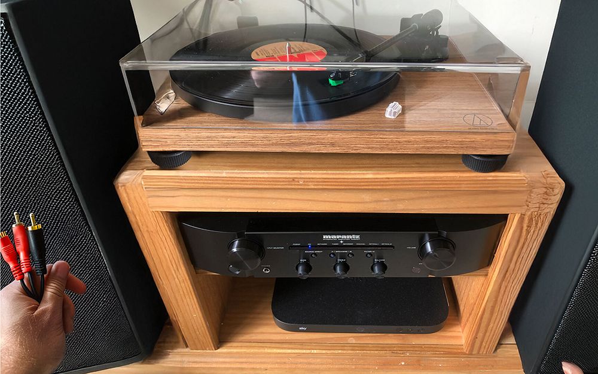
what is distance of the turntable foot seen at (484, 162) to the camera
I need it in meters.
Around 0.644m.
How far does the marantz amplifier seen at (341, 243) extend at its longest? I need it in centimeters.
Around 42.5cm.
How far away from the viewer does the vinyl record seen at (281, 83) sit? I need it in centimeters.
Around 66.3cm.
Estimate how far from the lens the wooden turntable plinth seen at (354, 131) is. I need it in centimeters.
Around 65.7cm.
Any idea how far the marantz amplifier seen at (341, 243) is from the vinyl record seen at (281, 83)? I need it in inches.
Around 9.1in.
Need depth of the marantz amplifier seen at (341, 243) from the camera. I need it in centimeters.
Around 73.7cm.
